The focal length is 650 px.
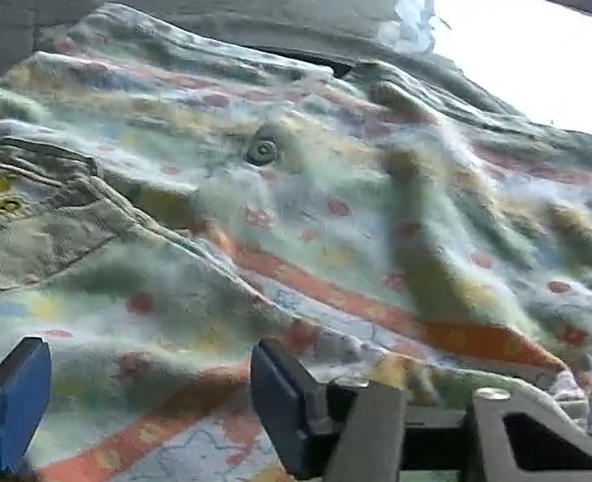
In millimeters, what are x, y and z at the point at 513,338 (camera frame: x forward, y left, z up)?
(214, -76, -34)

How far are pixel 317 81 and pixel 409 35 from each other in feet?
0.353

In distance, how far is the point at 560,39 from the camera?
17.55 inches

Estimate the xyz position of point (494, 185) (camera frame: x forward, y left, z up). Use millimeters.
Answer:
(293, -94, 24)

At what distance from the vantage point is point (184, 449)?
0.583ft

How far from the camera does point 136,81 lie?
34.3 cm

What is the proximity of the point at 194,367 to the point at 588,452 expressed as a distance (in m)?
0.136

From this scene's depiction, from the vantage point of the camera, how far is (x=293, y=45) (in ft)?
1.291

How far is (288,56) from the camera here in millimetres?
383

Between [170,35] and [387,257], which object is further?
[170,35]

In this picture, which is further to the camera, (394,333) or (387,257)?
(387,257)

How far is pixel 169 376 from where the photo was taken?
0.618 ft

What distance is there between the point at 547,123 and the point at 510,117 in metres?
0.026

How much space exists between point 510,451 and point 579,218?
21.7 centimetres

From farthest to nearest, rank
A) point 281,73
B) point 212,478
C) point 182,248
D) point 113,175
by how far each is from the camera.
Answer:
point 281,73 → point 113,175 → point 182,248 → point 212,478

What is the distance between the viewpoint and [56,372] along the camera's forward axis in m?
0.181

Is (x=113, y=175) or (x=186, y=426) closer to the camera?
(x=186, y=426)

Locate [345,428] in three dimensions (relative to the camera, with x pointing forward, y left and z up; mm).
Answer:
(86, -7, -25)

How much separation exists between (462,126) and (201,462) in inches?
8.96

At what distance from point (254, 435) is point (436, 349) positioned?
0.240ft

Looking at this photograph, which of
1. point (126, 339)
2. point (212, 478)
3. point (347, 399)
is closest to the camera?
point (347, 399)

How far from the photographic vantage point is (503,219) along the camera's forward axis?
273mm

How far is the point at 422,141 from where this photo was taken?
1.004 ft
